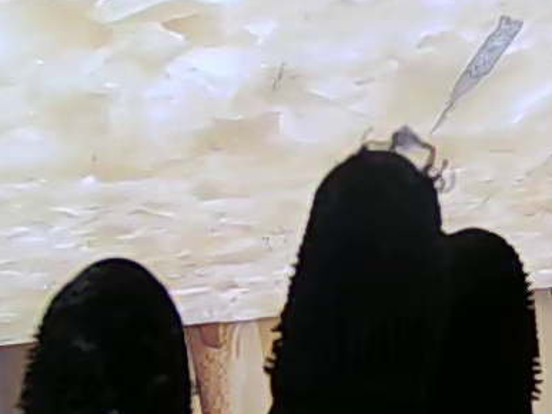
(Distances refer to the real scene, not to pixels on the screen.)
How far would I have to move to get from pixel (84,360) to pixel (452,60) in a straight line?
16.5 centimeters
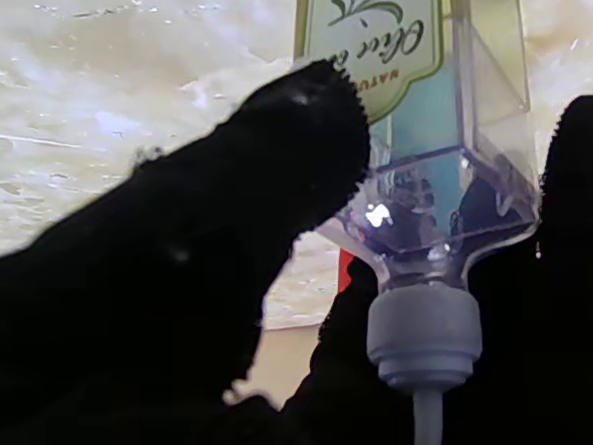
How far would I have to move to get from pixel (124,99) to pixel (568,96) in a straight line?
18.7 centimeters
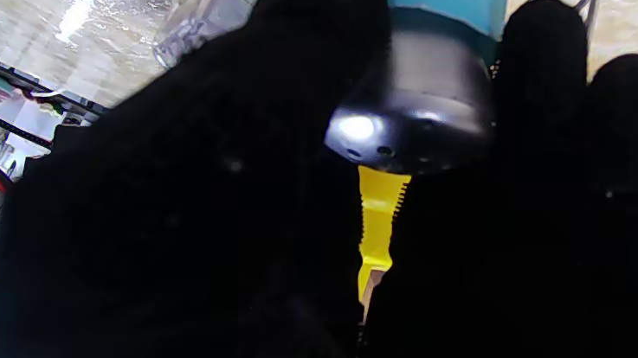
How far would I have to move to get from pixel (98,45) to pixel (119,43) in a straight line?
4.4 centimeters
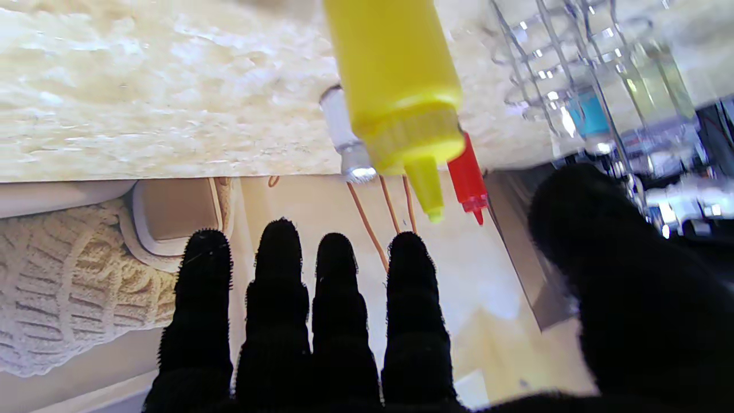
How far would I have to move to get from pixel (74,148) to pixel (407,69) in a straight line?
35.3 centimeters
